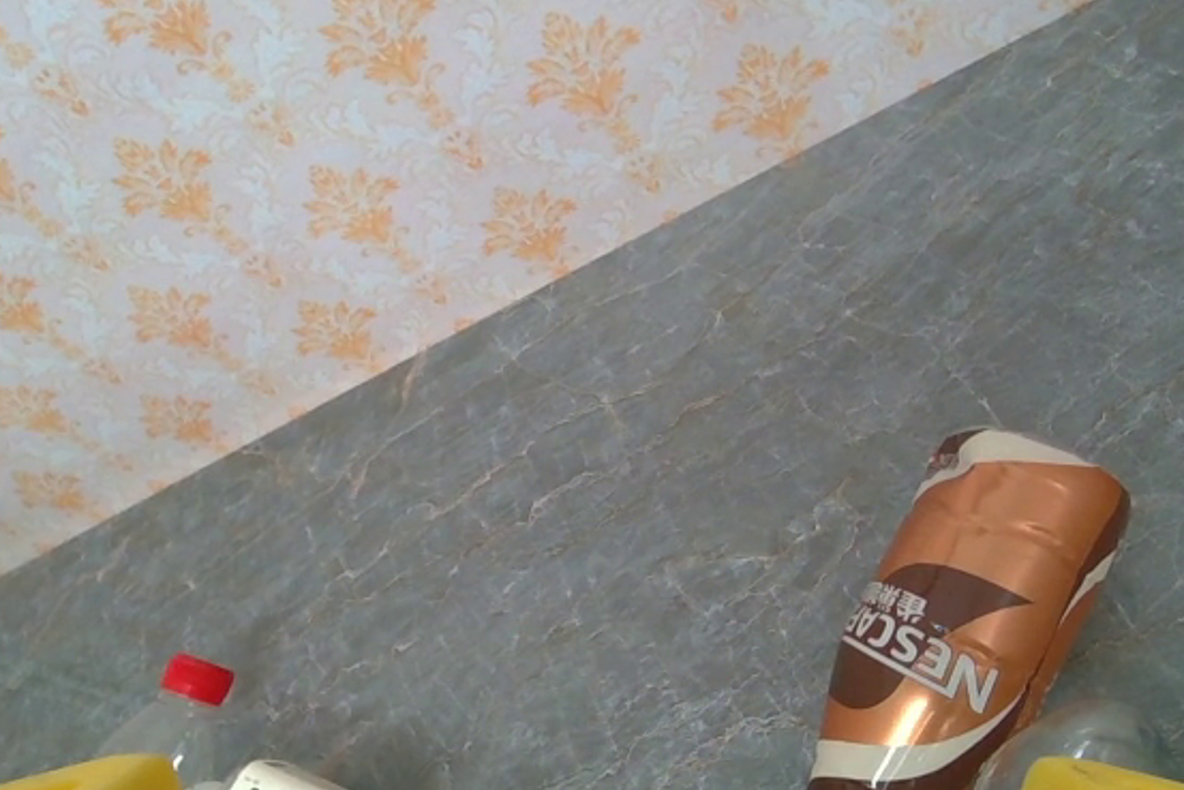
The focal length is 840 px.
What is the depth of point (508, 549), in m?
0.401
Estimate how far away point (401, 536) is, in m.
0.445
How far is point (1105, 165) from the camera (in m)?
0.338
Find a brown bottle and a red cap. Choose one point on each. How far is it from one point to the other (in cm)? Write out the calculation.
Brown bottle: pixel (962, 628), depth ≈ 22.1 cm
Red cap: pixel (195, 679), depth ≈ 40.5 cm
Difference across the image ≈ 29.8 cm
Depth difference = 40.5 - 22.1 = 18.4 cm
Distance = √(difference across the image² + depth difference²) = √(29.8² + 18.4²) = 35.0 cm
